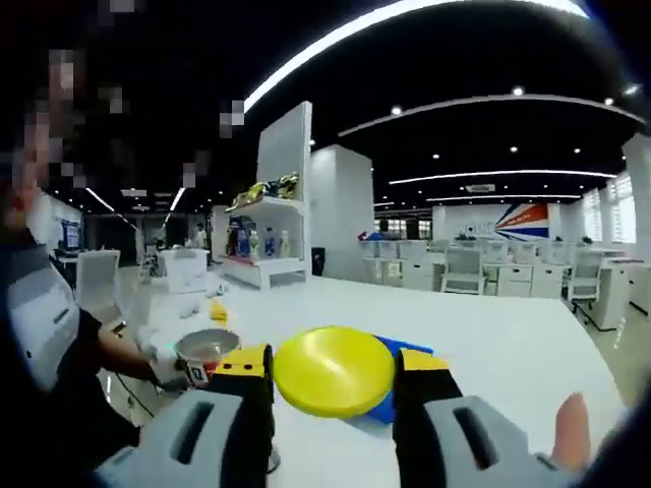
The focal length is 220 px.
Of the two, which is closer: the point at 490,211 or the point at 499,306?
the point at 499,306

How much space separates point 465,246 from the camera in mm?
2067

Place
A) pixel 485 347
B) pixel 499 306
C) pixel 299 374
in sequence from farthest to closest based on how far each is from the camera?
1. pixel 499 306
2. pixel 485 347
3. pixel 299 374

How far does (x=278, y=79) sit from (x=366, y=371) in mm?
2282

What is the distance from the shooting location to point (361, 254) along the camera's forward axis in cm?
310.5

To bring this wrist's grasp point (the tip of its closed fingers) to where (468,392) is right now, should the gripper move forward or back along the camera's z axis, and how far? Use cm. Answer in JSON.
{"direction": "forward", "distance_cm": 15.4}

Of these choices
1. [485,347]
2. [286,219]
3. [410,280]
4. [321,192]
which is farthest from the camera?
[321,192]

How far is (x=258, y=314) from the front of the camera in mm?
781

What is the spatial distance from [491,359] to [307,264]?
4.030 ft

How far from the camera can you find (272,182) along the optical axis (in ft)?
4.325

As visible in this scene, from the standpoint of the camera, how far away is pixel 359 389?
0.075 metres

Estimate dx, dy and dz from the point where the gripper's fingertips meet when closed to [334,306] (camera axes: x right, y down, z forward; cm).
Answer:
(-2.2, 21.1, 77.8)

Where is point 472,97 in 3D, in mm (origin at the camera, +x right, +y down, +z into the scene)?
(1706, -1864, 1806)

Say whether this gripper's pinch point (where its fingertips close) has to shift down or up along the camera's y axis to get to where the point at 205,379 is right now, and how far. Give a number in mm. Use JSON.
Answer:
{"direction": "down", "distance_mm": 56}

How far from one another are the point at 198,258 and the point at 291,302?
0.613m

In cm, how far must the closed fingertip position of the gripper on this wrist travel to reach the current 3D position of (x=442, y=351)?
48.3

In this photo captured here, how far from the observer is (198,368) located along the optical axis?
12.7 cm

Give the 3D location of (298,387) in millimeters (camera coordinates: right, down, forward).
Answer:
(-16, 61, 76)

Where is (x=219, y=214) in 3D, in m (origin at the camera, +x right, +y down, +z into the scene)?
(-3.810, -1.008, 6.176)

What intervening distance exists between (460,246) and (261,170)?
2.187 m

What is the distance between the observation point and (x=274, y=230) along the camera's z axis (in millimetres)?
1541

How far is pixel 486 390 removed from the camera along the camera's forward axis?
0.268 meters

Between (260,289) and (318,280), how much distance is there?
455 millimetres

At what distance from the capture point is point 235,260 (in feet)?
4.450

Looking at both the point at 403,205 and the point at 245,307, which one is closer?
the point at 245,307

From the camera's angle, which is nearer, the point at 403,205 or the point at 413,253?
the point at 413,253

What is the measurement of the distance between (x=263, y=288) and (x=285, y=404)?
93.3cm
